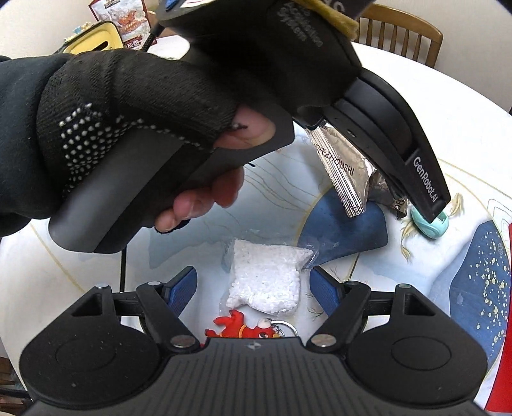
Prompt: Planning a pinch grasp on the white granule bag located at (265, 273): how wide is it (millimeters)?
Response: 50 mm.

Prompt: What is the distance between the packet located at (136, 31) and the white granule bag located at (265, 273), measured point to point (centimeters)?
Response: 70.9 cm.

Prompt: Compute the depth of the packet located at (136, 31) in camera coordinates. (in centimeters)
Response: 45.9 cm.

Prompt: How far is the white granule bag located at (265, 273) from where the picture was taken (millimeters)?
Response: 164 mm.

